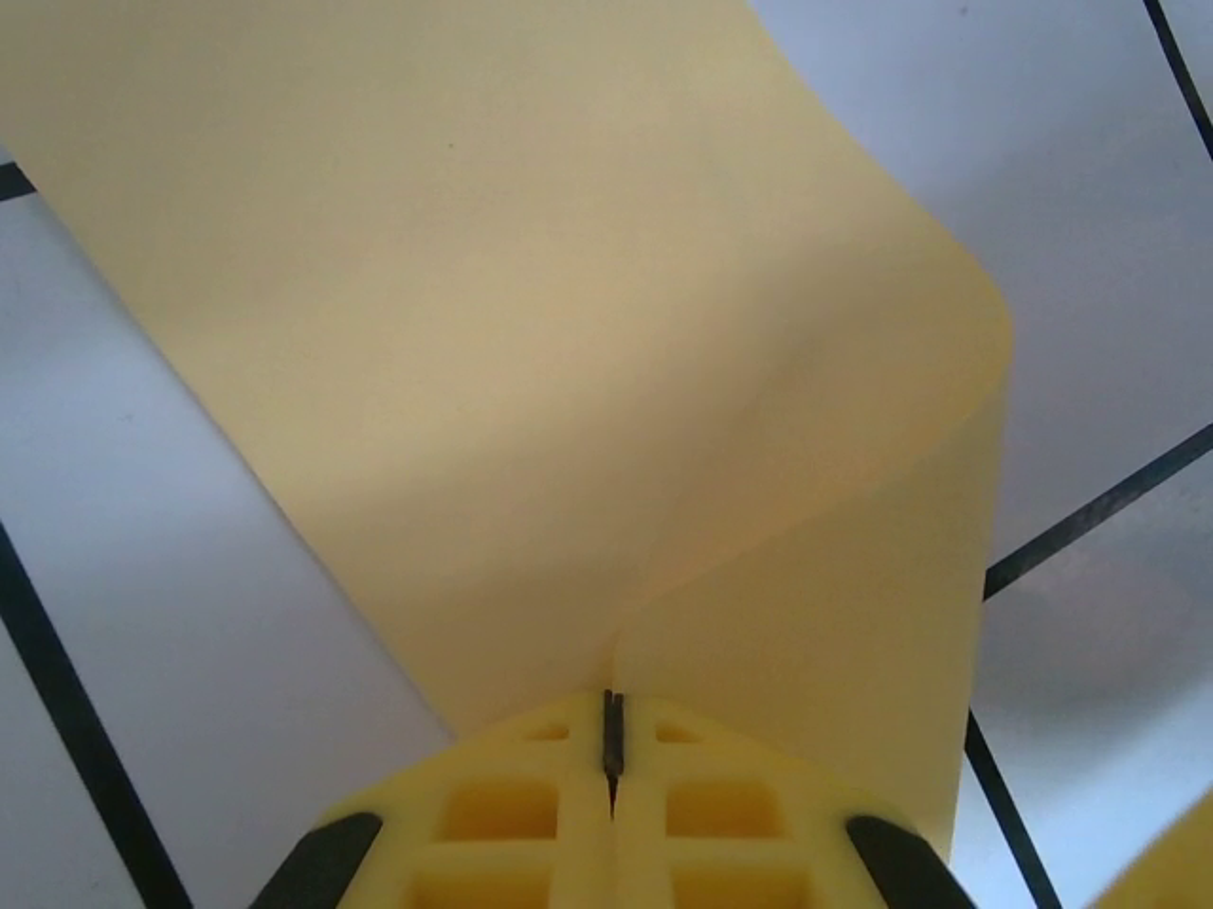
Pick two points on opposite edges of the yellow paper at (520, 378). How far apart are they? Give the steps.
Real size ≈ 11.7 cm
Edges: (153, 338), (997, 432)
Size in pixels = √((997 - 153)² + (432 - 338)²) = 849 px
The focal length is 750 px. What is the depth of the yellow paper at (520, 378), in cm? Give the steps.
Depth = focal length · real size / size in pixels = 750 · 11.7 / 849 = 10.3 cm
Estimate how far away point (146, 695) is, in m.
0.082
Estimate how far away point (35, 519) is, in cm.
8.1
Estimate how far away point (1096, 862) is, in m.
0.115
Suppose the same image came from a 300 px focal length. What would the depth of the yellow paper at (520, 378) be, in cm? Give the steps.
Depth = focal length · real size / size in pixels = 300 · 11.7 / 849 = 4.1 cm
